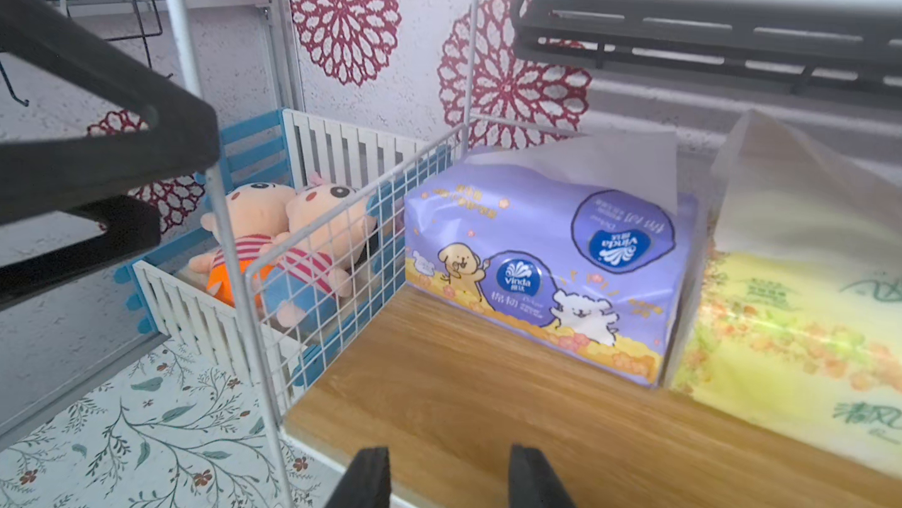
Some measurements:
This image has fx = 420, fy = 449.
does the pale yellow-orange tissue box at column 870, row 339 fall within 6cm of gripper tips No
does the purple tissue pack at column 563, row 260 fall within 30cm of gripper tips Yes
